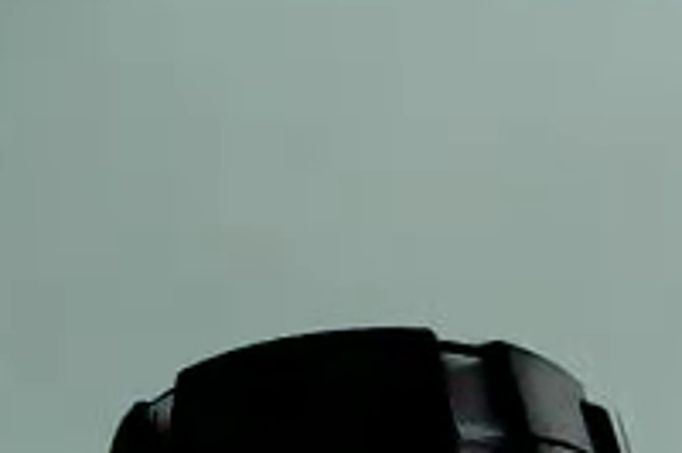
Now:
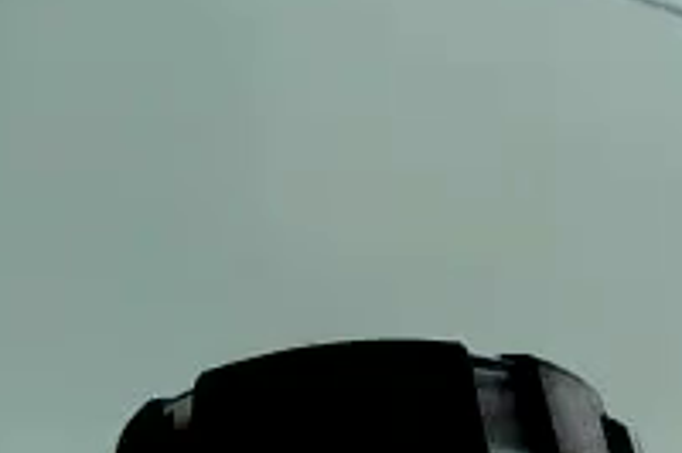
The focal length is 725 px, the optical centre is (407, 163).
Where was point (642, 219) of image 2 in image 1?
[666, 187]
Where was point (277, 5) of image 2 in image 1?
[265, 38]
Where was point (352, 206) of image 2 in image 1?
[361, 221]
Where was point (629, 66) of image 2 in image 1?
[633, 38]
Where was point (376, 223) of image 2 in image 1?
[387, 234]
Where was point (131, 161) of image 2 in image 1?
[133, 213]
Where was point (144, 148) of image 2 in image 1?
[146, 198]
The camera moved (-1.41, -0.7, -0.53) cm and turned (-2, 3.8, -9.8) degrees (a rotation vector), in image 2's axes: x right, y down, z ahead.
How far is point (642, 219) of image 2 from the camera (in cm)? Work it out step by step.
Match in image 1: (666, 187)
Lens distortion: too large to triangulate
Estimated depth ≈ 27.7 cm
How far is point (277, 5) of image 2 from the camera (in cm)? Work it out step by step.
Match in image 1: (265, 38)
Lens distortion: small
Without the rotation = (265, 38) rotated by (2, -3.8, 9.8) degrees = (240, -17)
Disparity in x = 240 − 277 = -37 px
Pixels from centre = 240 − 407 = -167 px
Depth = (focal length × move right − pixels from centre × move ahead) ÷ disparity = (725 × (-1.41) − (-167) × (-0.53)) ÷ (-37) = (-1022.25 − 88.51) ÷ (-37) = -1110.76 ÷ (-37) = 30.0 cm
